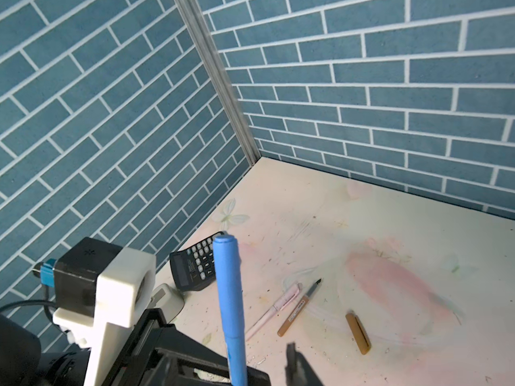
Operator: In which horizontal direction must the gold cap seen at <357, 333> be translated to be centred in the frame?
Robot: Left.
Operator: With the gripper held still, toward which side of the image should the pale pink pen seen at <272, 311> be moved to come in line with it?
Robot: Left.
